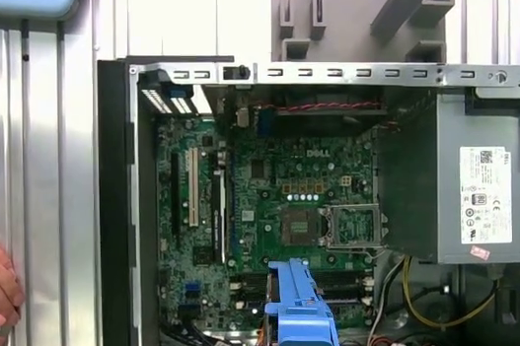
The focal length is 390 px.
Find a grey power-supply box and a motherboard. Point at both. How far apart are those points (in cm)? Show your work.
Grey power-supply box: pixel (456, 180), depth ~ 31.2 cm
Motherboard: pixel (250, 199), depth ~ 44.4 cm
Difference across the image ~ 17.3 cm
Depth difference = 44.4 - 31.2 = 13.2 cm
Total distance = sqrt(difference across the image**2 + depth difference**2) = sqrt(17.3**2 + 13.2**2) = 21.8 cm
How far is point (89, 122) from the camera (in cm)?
45.2
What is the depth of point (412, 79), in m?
0.295
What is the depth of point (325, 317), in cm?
14.0
